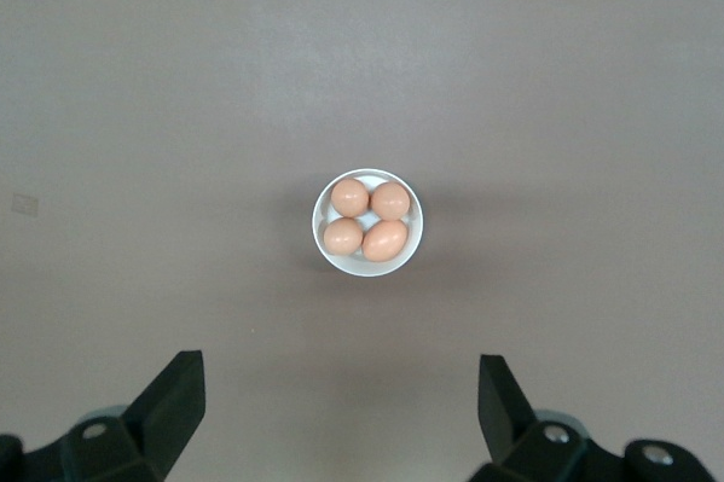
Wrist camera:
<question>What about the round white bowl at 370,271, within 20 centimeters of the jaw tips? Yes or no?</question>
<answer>no</answer>
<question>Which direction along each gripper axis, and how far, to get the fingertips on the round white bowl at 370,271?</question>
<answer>right: 0.7 centimeters, then down: 6.7 centimeters, then forward: 35.1 centimeters</answer>
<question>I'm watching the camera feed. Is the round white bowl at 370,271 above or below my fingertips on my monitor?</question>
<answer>above</answer>
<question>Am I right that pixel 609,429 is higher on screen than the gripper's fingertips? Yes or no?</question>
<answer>no</answer>
